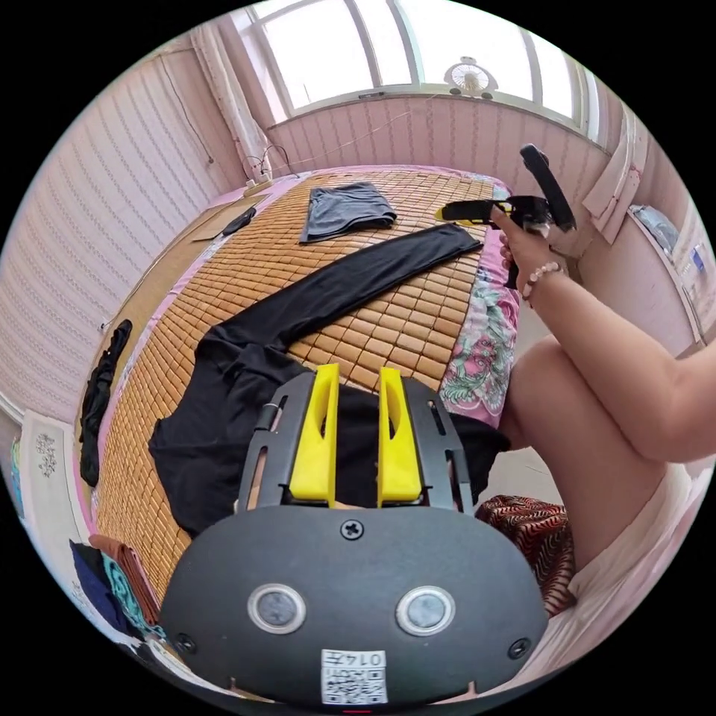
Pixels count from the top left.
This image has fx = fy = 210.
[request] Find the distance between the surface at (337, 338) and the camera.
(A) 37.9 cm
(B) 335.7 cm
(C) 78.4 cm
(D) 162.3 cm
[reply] (A) 37.9 cm
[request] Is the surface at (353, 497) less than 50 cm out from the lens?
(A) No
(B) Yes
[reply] (B) Yes
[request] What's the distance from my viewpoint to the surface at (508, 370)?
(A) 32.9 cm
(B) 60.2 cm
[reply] (A) 32.9 cm
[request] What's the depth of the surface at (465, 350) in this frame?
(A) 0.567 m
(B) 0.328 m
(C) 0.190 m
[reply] (B) 0.328 m
